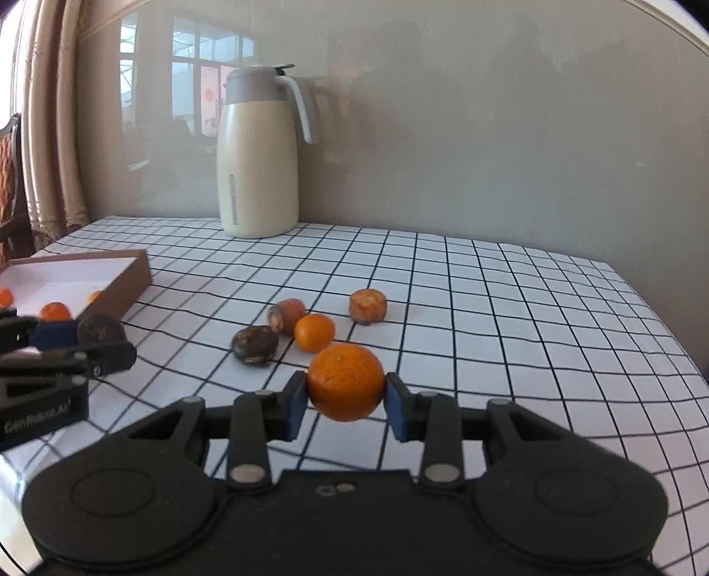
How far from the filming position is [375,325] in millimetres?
311

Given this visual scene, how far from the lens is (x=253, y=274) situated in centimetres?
39.9

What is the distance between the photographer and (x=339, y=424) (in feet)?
0.688

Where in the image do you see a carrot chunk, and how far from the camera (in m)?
(367, 306), 0.302 m

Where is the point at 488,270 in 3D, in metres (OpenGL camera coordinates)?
(0.196, 0.043, -0.424)

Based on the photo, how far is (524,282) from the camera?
39.2 centimetres

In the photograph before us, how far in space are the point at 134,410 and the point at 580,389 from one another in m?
0.363

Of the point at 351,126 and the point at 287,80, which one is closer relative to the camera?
the point at 287,80

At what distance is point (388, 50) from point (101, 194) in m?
0.766

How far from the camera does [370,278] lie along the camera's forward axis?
39.2 centimetres

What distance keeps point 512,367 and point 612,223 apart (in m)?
0.434

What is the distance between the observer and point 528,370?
25.2cm

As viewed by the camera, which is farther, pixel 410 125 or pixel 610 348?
pixel 410 125

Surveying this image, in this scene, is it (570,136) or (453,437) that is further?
(570,136)

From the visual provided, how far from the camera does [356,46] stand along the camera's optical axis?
0.416 m

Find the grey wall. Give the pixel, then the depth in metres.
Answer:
(488,133), 0.442 metres

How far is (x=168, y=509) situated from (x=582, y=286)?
0.514 meters

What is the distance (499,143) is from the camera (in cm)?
44.4

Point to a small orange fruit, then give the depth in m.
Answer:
[313, 332], 0.262 m

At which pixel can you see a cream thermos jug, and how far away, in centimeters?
(257, 155), 43.7 centimeters

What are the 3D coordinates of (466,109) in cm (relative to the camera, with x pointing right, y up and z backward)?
(18.9, 30.2, -43.1)

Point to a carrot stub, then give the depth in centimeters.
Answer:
(287, 316), 28.0 centimeters
